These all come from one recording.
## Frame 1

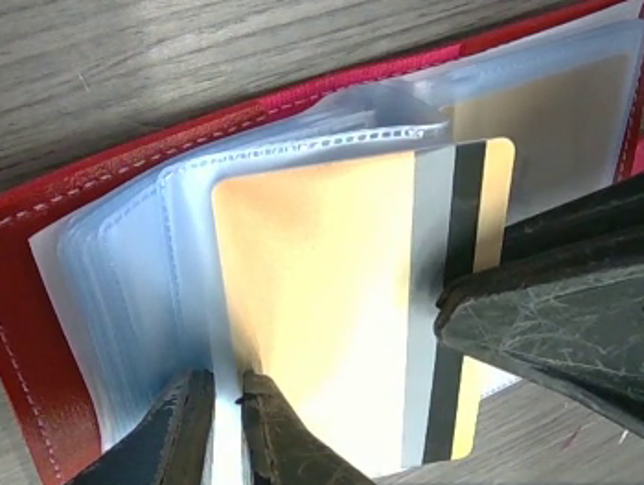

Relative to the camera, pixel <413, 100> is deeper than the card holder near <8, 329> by 2.2 centimeters.
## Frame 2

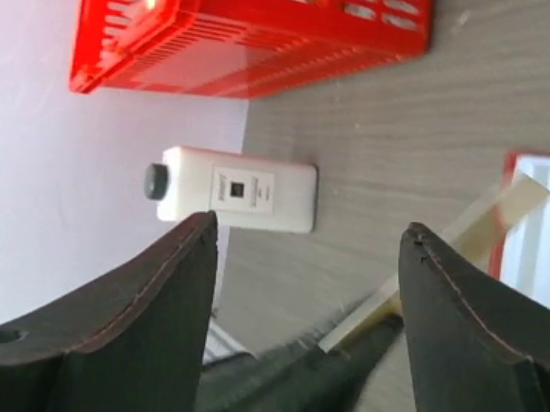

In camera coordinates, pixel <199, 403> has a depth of 21.1 centimeters.
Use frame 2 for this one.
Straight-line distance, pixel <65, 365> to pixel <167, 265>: 4.6 centimeters.
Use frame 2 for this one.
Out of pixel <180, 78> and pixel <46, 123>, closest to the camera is pixel <180, 78>.
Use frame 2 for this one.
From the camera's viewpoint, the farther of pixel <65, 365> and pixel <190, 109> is pixel <190, 109>.
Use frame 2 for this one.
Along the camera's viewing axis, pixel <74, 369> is 6.6 centimeters out.
